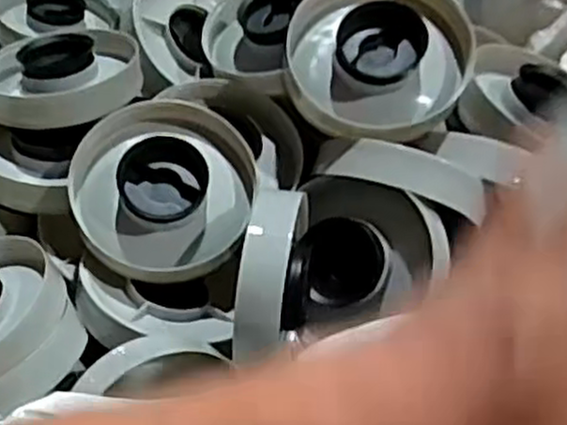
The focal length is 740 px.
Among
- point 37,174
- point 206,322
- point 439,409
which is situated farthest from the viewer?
point 37,174

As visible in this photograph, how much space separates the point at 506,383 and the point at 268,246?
0.986ft

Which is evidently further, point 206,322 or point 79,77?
point 79,77

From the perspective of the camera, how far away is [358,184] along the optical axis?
0.67m

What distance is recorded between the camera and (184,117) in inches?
25.50

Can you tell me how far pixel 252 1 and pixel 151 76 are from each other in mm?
125

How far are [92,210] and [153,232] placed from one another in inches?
2.19

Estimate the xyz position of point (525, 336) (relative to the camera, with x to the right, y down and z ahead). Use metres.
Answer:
(0.078, 0.042, 0.259)

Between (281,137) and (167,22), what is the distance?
188mm

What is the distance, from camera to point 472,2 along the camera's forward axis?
4.578ft

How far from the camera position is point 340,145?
2.278ft

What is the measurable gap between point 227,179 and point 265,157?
94mm

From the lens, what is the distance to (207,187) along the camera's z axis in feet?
2.10

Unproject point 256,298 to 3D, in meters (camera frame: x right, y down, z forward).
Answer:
(-0.021, 0.064, 0.544)

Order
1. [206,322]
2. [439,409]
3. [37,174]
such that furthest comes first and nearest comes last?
[37,174] > [206,322] > [439,409]

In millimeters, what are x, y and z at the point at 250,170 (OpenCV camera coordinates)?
(-31, -35, 646)

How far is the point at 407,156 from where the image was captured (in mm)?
648

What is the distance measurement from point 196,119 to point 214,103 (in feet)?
0.33

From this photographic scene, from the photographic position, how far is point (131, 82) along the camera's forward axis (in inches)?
28.83

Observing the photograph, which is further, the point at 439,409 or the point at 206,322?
the point at 206,322

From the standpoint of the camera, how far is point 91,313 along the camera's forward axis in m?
0.59

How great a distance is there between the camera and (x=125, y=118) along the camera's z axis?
638mm
